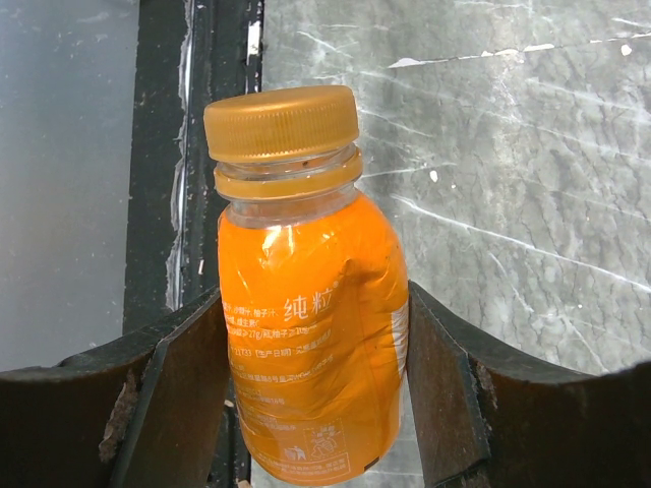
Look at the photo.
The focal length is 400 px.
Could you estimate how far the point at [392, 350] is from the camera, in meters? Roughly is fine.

0.12 m

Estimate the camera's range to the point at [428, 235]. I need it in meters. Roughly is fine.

0.27 m

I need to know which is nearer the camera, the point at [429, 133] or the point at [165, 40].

the point at [429, 133]

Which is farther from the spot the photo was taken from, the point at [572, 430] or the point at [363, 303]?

the point at [363, 303]

